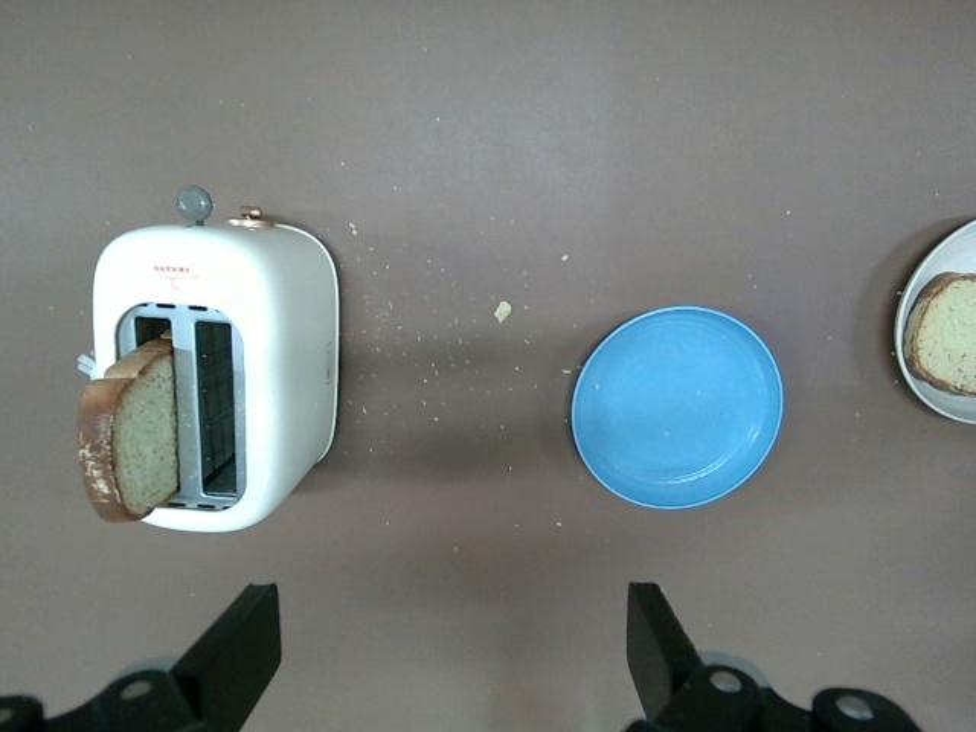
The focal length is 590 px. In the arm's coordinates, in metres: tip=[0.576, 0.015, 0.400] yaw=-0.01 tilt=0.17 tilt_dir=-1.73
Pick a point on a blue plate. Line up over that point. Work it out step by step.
Blue plate: at (679, 392)
Where the gripper would land: (493, 327)
Error right in the picture: about 0.178 m
Error up in the picture: about -0.065 m
Picture right, in the arm's axes = (cos(yaw), sin(yaw)) = (cos(-0.01), sin(-0.01)) = (1.000, -0.010)
Picture up, in the arm's axes = (-sin(yaw), cos(yaw)) = (0.010, 1.000)
Move = error right * picture right + error up * picture up = 0.178 * (1.000, -0.010) + (-0.065) * (0.010, 1.000) = (0.177, -0.067) m
New position = tip + move = (0.576, 0.015) + (0.177, -0.067) = (0.753, -0.052) m
Length of the move = sqrt(0.177^2 + (-0.067)^2) = 0.189 m
Already lined up (within 0.02 m)? 0.189 >= 0.02, so no
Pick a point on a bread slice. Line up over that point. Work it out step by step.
Bread slice: at (127, 415)
Where the gripper would land: (493, 327)
Error right in the picture: about -0.219 m
Error up in the picture: about -0.012 m
Picture right, in the arm's axes = (cos(yaw), sin(yaw)) = (cos(-0.01), sin(-0.01)) = (1.000, -0.010)
Picture up, in the arm's axes = (-sin(yaw), cos(yaw)) = (0.010, 1.000)
Move = error right * picture right + error up * picture up = -0.219 * (1.000, -0.010) + (-0.012) * (0.010, 1.000) = (-0.219, -0.010) m
New position = tip + move = (0.576, 0.015) + (-0.219, -0.010) = (0.357, 0.005) m
Length of the move = sqrt((-0.219)^2 + (-0.010)^2) = 0.219 m
Already lined up (within 0.02 m)? 0.219 >= 0.02, so no
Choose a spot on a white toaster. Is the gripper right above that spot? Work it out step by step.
White toaster: at (241, 290)
Where the gripper would land: (493, 327)
Error right in the picture: about -0.163 m
Error up in the picture: about 0.056 m
Picture right, in the arm's axes = (cos(yaw), sin(yaw)) = (cos(-0.01), sin(-0.01)) = (1.000, -0.010)
Picture up, in the arm's axes = (-sin(yaw), cos(yaw)) = (0.010, 1.000)
Move = error right * picture right + error up * picture up = -0.163 * (1.000, -0.010) + 0.056 * (0.010, 1.000) = (-0.162, 0.058) m
New position = tip + move = (0.576, 0.015) + (-0.162, 0.058) = (0.414, 0.073) m
Length of the move = sqrt((-0.162)^2 + 0.058^2) = 0.172 m
Lined up (within 0.02 m)? 0.172 >= 0.02, so no
